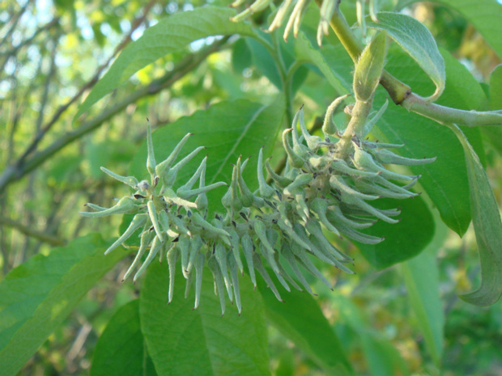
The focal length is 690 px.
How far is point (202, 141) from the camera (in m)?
0.12
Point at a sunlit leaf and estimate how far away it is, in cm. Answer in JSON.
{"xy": [165, 44], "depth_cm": 11.0}
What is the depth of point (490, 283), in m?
0.09
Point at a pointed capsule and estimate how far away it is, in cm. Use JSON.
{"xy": [398, 158], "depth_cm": 8.4}
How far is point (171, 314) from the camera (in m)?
0.11
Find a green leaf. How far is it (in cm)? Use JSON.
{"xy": [435, 136], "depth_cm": 10.1}
